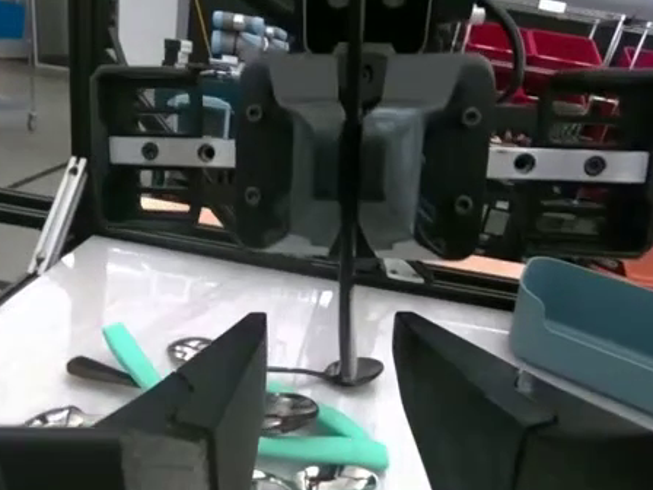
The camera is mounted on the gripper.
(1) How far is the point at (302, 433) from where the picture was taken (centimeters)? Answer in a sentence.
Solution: It's 34.6 cm away.
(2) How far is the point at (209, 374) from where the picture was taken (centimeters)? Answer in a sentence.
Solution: It's 7.1 cm away.
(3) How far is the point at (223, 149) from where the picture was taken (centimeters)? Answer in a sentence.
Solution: It's 15.3 cm away.
